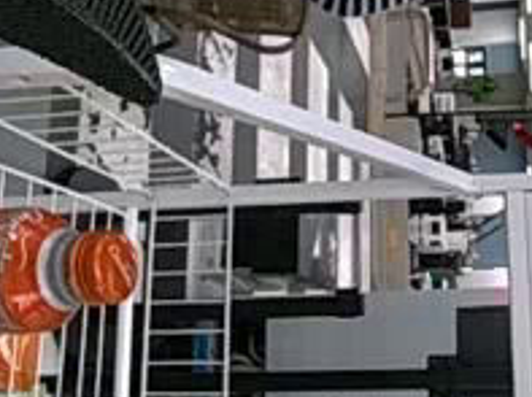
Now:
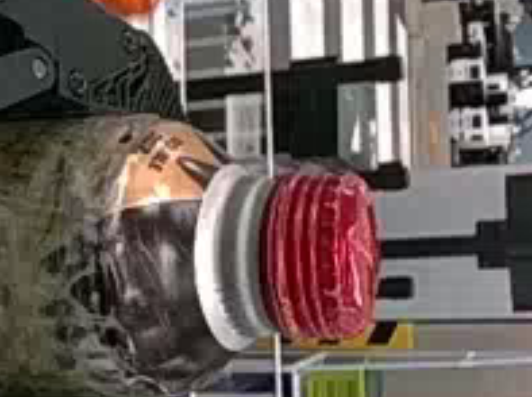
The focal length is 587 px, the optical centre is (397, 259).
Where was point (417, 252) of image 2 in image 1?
[373, 384]
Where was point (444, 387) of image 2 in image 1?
out of view
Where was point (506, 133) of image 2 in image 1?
[463, 239]
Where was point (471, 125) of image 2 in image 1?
[430, 231]
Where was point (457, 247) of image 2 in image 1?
[409, 380]
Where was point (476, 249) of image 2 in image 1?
[427, 384]
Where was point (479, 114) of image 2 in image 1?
[438, 221]
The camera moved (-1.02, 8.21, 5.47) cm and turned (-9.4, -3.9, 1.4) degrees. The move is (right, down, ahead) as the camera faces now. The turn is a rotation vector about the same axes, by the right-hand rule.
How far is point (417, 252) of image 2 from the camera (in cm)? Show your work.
Same point in image 1: (373, 384)
Lens distortion: small
Without the rotation = (373, 384) rotated by (9.4, 3.9, -1.4) degrees = (415, 286)
Disparity in y = 286 - 252 = 34 px
Pixels from centre = 286 - 259 = 27 px
Depth = (focal length * move down - pixels from centre * move ahead) / disparity = (587 * 8.21 - 27 * 5.47) / 34 = (4819.27 - 147.69) / 34 = 4671.58 / 34 = 137.4 cm
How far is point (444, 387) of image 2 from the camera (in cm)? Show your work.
Same point in image 1: out of view, so can't triangulate
Depth by eye ~ 210.0 cm
